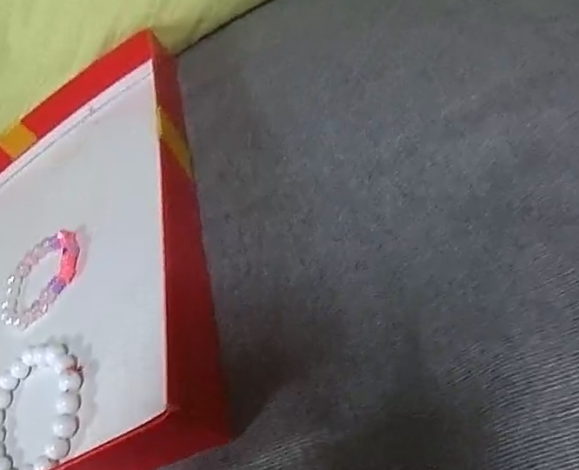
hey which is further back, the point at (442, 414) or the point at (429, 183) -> the point at (429, 183)
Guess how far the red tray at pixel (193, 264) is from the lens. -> 194 mm
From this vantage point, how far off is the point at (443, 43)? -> 232 mm
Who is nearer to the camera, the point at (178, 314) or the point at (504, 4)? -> the point at (178, 314)
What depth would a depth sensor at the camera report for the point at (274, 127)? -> 246 mm
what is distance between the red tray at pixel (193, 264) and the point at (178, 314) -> 34 mm
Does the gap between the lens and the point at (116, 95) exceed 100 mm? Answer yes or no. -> yes
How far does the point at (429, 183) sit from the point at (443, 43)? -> 88 mm
